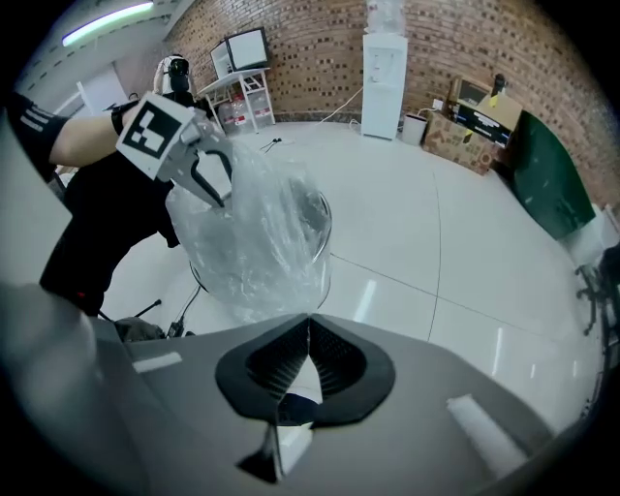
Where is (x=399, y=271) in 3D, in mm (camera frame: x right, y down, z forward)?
(300, 97, 443)

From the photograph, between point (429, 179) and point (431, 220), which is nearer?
point (431, 220)

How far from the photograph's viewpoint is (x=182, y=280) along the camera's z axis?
509mm

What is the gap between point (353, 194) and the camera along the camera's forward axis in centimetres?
66.9

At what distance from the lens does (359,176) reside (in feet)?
2.440

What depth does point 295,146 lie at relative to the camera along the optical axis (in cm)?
105.5

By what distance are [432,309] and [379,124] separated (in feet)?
4.371

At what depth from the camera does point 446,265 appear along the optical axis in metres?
0.422

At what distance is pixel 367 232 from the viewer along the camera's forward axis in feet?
1.774

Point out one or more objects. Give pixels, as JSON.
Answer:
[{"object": "bag", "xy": [263, 243]}]

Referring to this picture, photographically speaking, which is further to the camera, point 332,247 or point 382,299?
point 332,247

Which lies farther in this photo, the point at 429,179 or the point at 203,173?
the point at 203,173

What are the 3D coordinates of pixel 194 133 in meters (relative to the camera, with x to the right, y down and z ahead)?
(-0.136, -0.129, 0.120)

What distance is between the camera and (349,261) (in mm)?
489

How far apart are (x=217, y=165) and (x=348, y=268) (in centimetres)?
138.9

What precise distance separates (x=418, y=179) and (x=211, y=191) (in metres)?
0.974

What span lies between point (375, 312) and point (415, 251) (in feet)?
0.902

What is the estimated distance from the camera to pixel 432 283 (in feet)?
1.314
